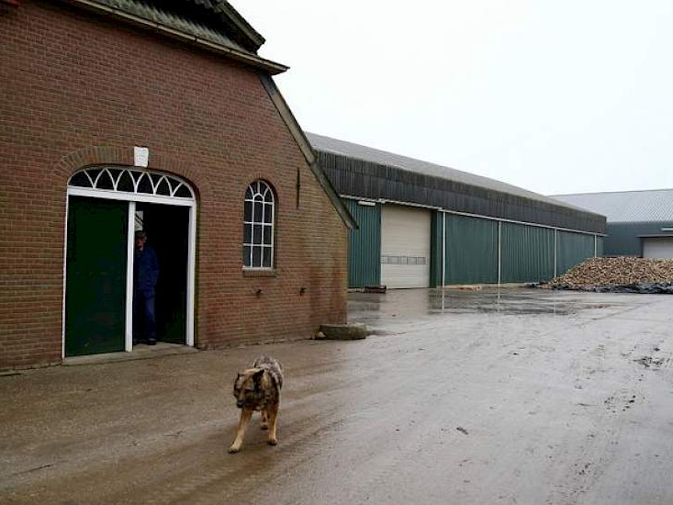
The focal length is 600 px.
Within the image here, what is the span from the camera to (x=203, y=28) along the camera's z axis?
1047 cm

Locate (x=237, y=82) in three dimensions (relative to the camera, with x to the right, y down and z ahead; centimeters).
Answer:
(-175, -301, 1072)

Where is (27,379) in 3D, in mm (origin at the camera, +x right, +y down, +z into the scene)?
(-3765, 1551, 7508)

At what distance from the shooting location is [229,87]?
10580mm

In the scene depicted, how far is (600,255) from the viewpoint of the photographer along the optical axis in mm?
52300

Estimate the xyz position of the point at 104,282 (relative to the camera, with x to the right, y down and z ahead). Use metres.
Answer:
(-3.46, 0.45, 9.13)

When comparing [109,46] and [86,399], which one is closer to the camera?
[86,399]

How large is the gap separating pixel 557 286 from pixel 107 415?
34874 millimetres

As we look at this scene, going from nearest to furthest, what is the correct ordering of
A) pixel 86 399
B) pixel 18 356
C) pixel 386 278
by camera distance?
pixel 86 399, pixel 18 356, pixel 386 278

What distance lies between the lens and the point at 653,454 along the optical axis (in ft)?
16.6

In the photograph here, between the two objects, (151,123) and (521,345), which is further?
(521,345)

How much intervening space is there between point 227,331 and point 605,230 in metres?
51.6

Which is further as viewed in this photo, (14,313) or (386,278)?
(386,278)

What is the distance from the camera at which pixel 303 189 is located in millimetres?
12011

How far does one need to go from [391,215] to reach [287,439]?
82.3 feet

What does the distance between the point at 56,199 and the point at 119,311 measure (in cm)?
201

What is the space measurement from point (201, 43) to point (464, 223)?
26536 mm

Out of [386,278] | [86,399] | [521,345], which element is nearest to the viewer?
[86,399]

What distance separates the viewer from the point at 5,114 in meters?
7.80

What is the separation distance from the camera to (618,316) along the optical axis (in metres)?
18.0

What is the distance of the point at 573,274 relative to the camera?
4015 centimetres

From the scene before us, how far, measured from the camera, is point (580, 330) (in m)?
14.1

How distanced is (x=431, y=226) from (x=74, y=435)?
28.3 m
